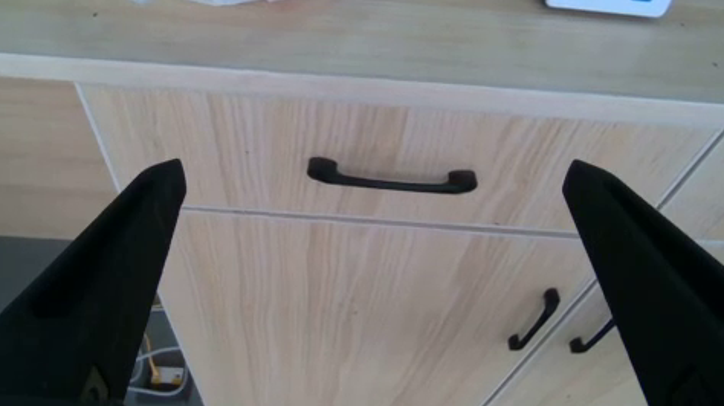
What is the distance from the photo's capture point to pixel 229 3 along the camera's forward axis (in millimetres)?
370

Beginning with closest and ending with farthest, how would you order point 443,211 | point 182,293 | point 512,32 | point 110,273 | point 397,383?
point 110,273
point 512,32
point 443,211
point 182,293
point 397,383

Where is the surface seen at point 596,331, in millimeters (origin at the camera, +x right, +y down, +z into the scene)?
(279, 154, 614)

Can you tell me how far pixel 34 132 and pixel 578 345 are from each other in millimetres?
1074

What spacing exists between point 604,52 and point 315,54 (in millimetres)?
217

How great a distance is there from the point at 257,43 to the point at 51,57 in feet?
0.446

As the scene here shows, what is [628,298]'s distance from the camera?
0.105m

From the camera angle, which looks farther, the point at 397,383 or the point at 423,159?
the point at 397,383

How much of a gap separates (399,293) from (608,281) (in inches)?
17.58

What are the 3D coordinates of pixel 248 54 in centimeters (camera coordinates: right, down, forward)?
(-7.8, -10.2, 34.2)

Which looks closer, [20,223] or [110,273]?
[110,273]

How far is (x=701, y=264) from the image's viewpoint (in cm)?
9.3

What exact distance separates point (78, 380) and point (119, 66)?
0.301m

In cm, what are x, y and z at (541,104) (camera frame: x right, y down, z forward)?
(12.3, -6.8, 35.0)

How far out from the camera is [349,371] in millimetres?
718

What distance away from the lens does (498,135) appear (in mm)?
376

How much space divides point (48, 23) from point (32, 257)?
45.55 inches

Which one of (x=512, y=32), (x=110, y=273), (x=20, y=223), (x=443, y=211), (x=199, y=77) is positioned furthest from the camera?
(x=20, y=223)

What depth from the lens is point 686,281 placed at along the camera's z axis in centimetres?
9.3

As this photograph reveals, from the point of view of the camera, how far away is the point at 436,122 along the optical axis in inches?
14.51

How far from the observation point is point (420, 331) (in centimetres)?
62.2

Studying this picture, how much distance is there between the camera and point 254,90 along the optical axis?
33.9 cm

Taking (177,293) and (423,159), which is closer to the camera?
(423,159)
